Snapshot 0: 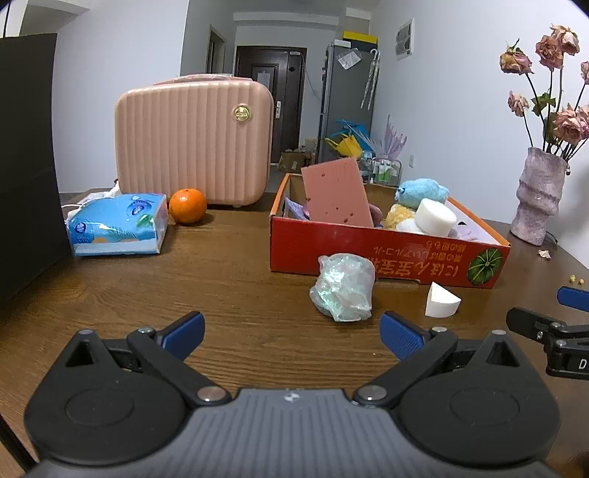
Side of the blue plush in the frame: right.
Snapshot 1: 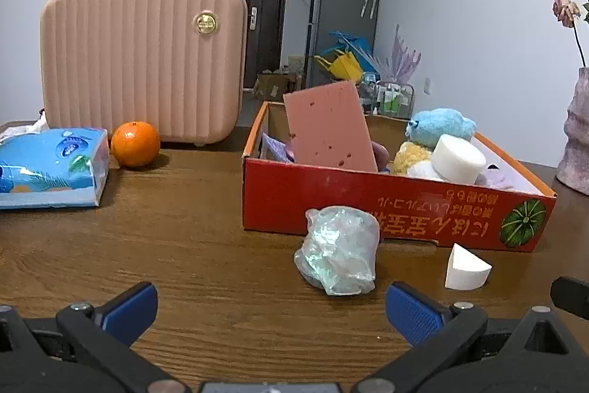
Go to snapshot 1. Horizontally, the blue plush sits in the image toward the right.
